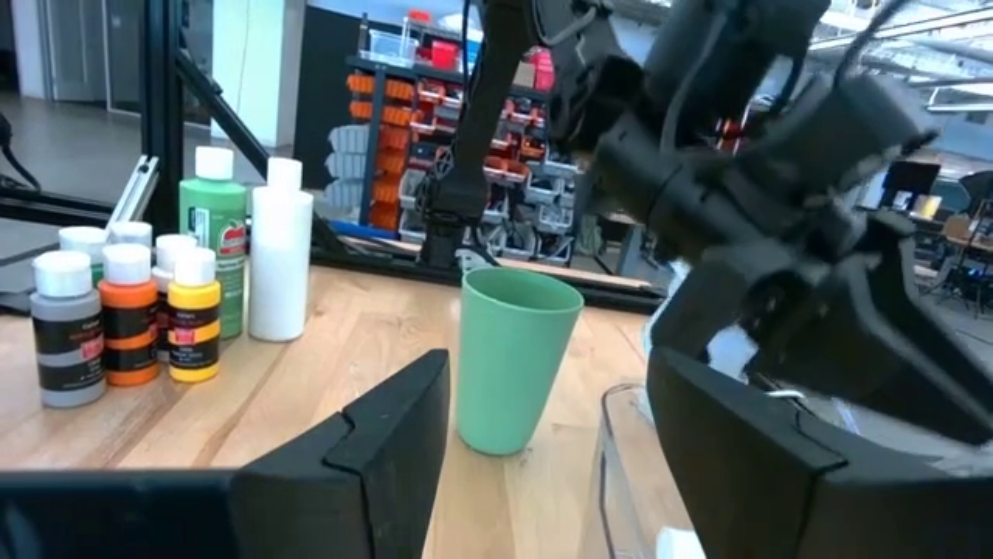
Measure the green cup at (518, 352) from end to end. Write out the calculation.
Actual span ≈ 13.5 cm
Opposite edges: (514, 452), (523, 270)
Span in the image = sqrt((523 - 514)^2 + (452 - 270)^2) = 182 px
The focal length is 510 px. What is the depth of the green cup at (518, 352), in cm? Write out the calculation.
Depth = focal length * actual span / span in the image = 510 * 13.5 / 182 = 37.8 cm
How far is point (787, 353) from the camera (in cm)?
20.4
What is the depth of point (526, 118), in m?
2.171
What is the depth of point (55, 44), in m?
4.206
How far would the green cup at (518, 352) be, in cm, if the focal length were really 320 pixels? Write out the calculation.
Depth = focal length * actual span / span in the image = 320 * 13.5 / 182 = 23.7 cm
